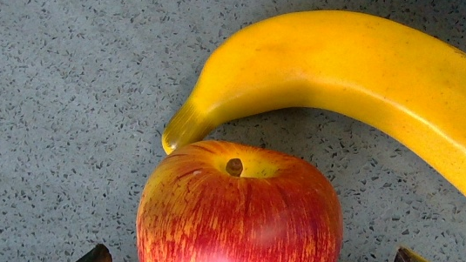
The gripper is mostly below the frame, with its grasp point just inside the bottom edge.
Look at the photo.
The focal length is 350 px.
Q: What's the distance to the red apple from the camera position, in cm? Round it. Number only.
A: 10
